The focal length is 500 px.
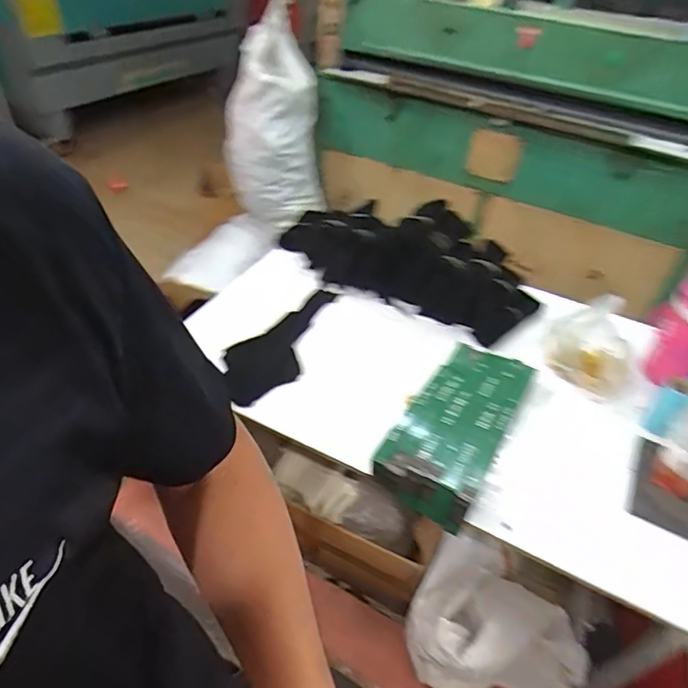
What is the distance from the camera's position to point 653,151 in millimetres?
1548

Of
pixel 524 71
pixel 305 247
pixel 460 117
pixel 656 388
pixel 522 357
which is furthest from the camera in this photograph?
pixel 460 117

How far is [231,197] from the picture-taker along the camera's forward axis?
2687mm

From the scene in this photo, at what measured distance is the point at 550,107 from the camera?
1.83 m

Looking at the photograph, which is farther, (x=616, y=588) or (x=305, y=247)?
(x=305, y=247)

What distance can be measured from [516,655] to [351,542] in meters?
0.50

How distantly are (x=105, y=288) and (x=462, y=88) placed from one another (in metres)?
2.06

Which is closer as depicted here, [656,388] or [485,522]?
[485,522]

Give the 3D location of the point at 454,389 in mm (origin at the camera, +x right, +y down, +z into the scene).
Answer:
(241, 99, 1093)

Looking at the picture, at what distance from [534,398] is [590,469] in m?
0.21

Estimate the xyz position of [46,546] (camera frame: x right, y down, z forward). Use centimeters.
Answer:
(-11.6, 7.9, 19.5)

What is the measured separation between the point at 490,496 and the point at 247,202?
185.0cm

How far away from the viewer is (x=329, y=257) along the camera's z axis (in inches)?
59.66

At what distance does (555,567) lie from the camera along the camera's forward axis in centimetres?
88.7

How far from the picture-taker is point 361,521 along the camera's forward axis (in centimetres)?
143.7

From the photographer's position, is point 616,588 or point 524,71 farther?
point 524,71

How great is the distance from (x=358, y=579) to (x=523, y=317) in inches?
35.15

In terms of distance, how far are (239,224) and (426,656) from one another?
201.7 cm

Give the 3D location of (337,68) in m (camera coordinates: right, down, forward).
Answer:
(-0.028, -1.114, 2.028)

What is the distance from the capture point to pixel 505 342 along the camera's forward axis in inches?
50.89

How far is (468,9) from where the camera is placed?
1574 millimetres

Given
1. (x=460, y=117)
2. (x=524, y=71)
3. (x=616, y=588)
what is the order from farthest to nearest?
(x=460, y=117)
(x=524, y=71)
(x=616, y=588)

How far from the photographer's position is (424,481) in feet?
2.93
